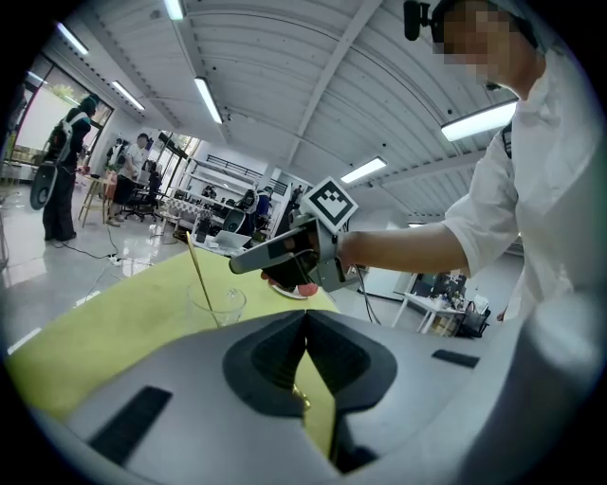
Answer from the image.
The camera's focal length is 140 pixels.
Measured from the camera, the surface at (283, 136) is 248 centimetres away.
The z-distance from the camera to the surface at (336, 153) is 244 centimetres.
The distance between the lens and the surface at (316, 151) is 262 centimetres.
